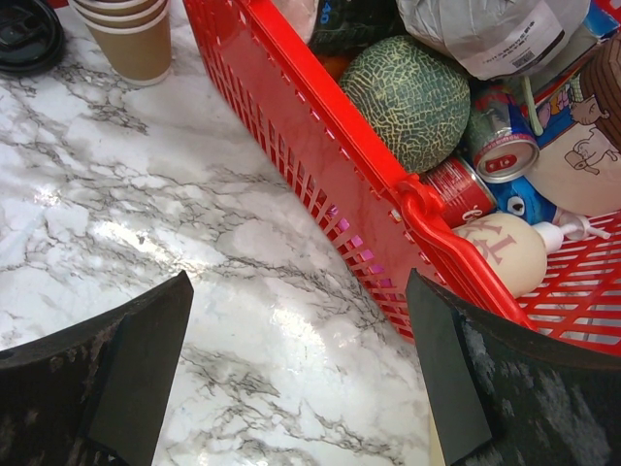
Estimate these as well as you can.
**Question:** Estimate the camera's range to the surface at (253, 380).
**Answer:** 37.4 cm

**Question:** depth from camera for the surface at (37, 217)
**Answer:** 37.4 cm

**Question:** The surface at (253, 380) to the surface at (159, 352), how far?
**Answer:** 27.6 cm

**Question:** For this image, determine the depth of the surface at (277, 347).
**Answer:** 38.5 cm

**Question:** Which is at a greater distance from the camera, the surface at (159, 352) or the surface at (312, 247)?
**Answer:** the surface at (312, 247)

